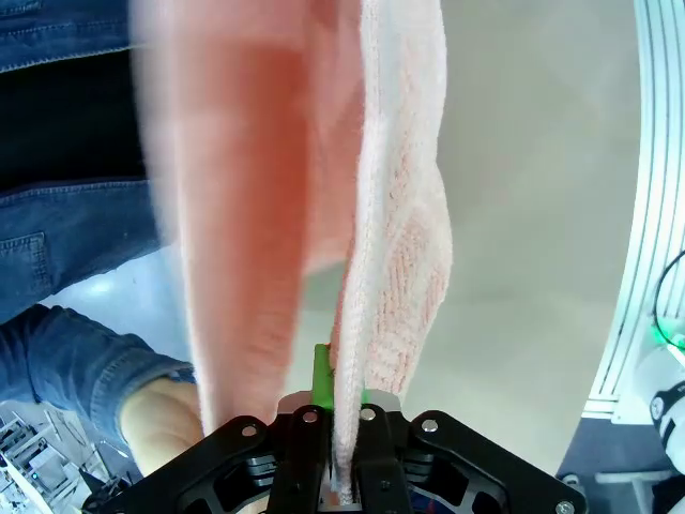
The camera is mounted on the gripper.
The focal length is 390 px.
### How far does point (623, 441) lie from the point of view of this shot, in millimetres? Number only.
1396

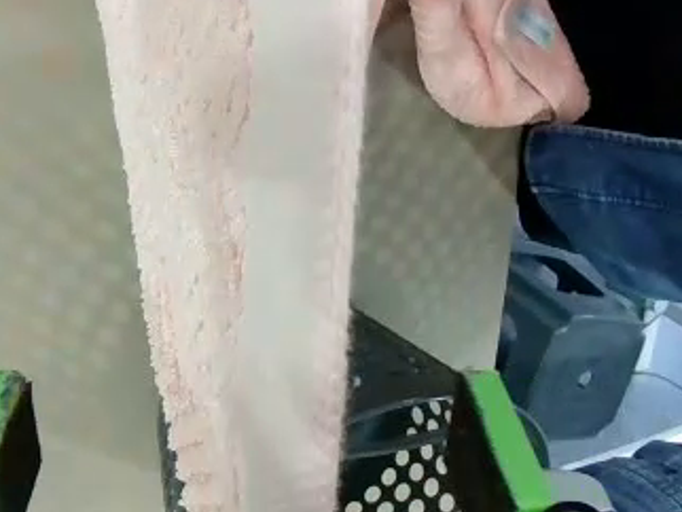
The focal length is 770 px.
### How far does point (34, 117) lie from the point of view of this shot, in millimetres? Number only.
455

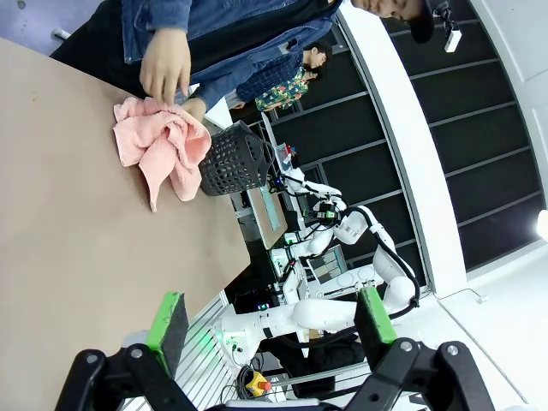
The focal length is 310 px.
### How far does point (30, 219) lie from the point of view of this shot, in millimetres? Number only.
340

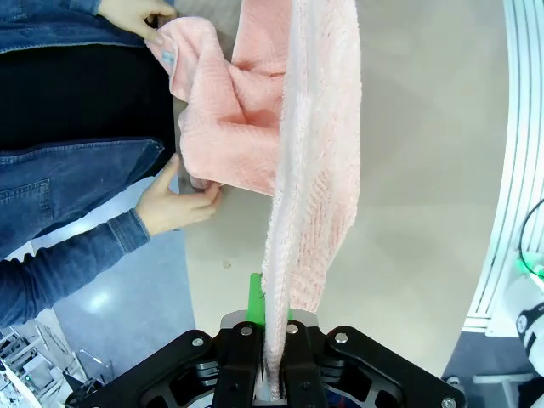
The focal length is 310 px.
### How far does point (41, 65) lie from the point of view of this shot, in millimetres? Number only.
282

